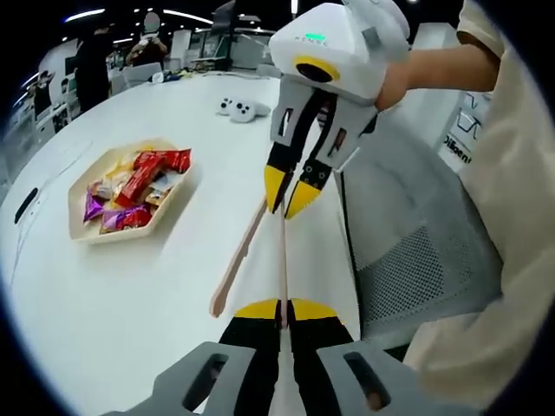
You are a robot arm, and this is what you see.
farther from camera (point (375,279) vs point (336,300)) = point (375,279)
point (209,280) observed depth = 15.7 centimeters
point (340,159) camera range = 14.0 centimeters
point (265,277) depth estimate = 17.4 centimeters
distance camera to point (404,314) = 14.0 centimeters
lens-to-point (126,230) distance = 13.3 centimeters
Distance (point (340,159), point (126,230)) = 21.0 centimeters
